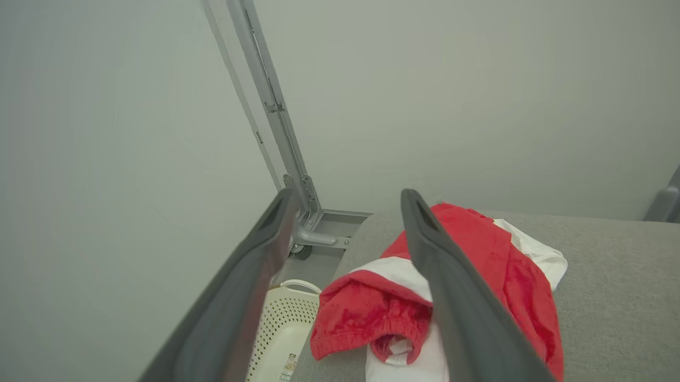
**For the log: distance between the surface at (284, 339) and the surface at (428, 89) in metres? Return JSON.**
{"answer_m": 0.744}

**Taking 0.4 meters as the threshold, is the surface at (356, 18) beyond it from the camera? Return JSON.**
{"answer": true}

**Please compare the surface at (615, 58) and the surface at (49, 149) and say which is nearer to the camera. Return JSON.**
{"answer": "surface at (49, 149)"}

